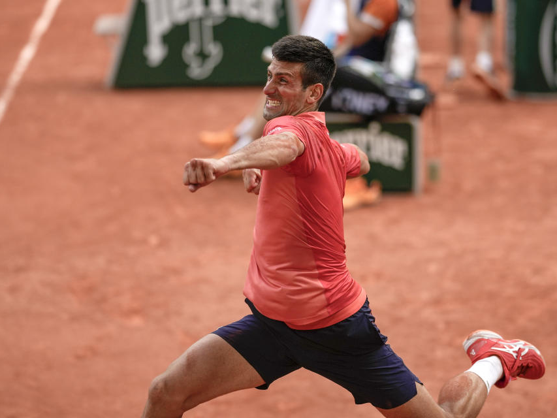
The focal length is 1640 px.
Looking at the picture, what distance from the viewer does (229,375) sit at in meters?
7.22

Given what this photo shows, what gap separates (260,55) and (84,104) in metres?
2.92

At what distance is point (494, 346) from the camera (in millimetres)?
8365

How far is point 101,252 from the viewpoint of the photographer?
592 inches

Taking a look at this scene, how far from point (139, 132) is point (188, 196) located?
3.82 meters

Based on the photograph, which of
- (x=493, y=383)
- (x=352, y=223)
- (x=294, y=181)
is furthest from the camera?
(x=352, y=223)

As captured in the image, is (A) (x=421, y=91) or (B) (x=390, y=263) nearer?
(B) (x=390, y=263)

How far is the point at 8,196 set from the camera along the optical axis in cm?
1767

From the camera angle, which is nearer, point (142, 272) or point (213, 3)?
point (142, 272)

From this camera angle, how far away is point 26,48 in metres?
29.1

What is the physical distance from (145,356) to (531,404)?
2.79 meters

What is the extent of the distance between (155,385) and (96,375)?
12.3ft

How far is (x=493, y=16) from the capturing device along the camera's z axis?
25329mm

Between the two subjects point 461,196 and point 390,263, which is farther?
point 461,196

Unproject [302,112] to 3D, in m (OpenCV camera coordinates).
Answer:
(0.10, -0.40, 6.76)

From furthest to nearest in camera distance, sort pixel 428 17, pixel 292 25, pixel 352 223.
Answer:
pixel 428 17, pixel 292 25, pixel 352 223

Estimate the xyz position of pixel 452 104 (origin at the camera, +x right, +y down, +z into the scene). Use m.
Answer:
(2.56, -1.54, 24.23)

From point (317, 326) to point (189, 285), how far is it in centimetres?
679

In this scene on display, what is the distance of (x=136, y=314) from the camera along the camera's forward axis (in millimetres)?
12682

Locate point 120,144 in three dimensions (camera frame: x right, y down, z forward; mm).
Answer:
(-1989, -818, 20662)

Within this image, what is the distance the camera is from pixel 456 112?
23732 mm

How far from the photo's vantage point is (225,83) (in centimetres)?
2517

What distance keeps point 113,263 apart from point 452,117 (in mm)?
9709
